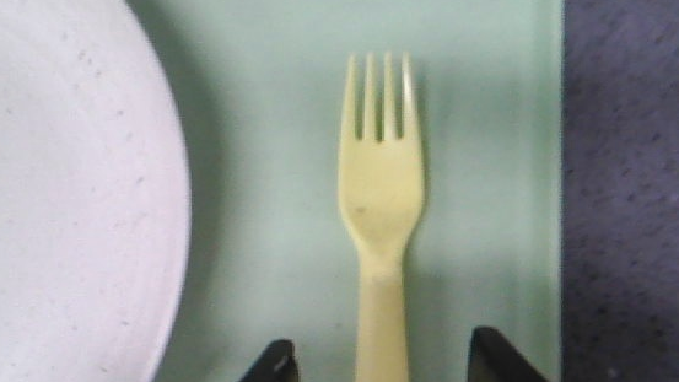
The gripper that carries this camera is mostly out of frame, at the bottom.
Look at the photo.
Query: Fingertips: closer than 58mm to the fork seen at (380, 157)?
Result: Nope
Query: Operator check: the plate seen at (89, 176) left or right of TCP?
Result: It's left for the plate seen at (89, 176).
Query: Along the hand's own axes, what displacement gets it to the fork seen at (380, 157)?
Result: Go 0.3cm to the left, 2.3cm up and 7.7cm forward.
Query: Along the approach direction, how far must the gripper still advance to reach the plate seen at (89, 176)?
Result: Approx. 7.2cm.
